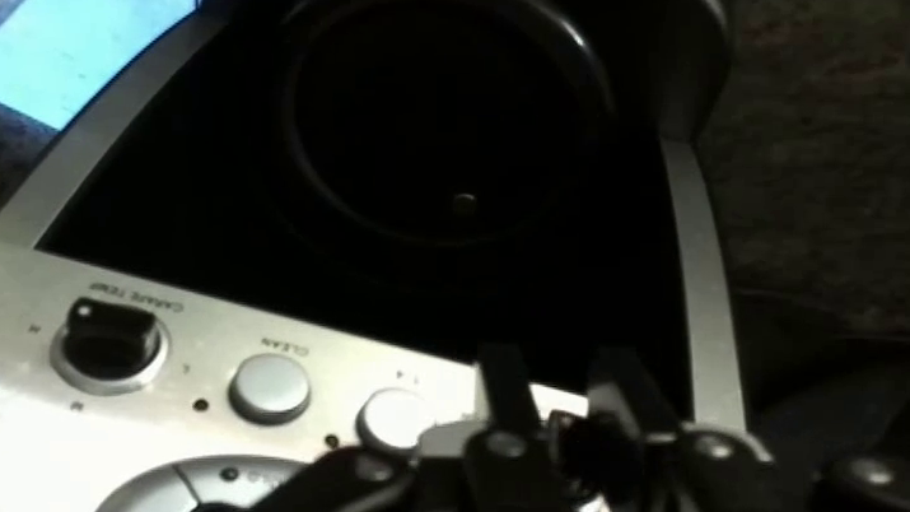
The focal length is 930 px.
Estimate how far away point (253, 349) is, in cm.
17.1
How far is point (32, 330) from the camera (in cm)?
16.8
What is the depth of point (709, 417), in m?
0.228
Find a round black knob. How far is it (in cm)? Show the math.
Pixel: (112, 343)
Edges: (56, 337), (162, 361)
Size in pixels = √((162 − 56)² + (361 − 337)²) = 109 px
Real size ≈ 1.9 cm
Depth = focal length × real size ÷ size in pixels = 930 × 1.9 ÷ 109 = 16.2 cm
